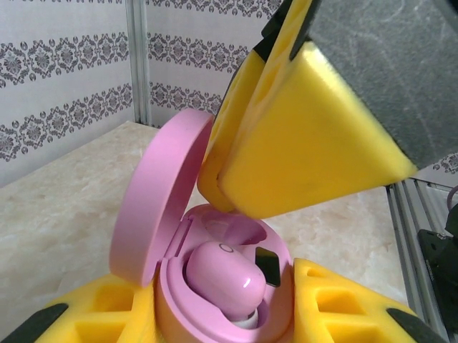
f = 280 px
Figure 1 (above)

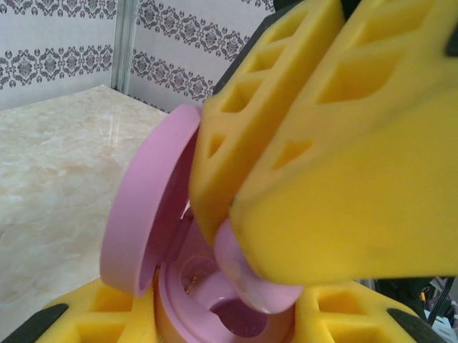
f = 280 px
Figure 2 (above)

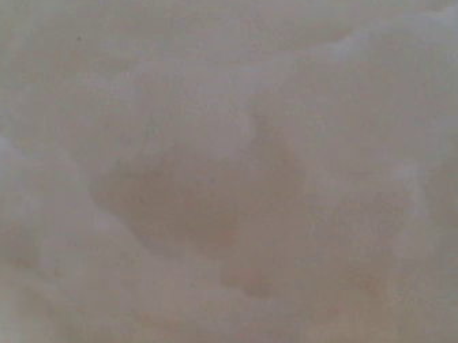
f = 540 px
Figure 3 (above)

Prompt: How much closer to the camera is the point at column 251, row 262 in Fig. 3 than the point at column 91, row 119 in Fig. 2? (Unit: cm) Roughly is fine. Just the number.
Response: 52

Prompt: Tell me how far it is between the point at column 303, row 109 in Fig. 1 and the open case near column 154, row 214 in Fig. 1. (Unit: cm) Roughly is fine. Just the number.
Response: 4

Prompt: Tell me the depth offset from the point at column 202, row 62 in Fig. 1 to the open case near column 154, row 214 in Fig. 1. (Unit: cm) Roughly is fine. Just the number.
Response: -69

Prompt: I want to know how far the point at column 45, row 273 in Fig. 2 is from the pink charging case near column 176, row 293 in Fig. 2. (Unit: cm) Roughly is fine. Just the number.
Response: 32

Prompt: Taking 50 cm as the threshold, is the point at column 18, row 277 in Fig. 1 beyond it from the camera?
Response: no

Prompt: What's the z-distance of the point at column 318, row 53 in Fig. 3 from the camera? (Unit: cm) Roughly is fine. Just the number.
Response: 8

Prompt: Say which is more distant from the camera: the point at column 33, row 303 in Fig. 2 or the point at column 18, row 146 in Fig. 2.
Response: point at column 18, row 146 in Fig. 2

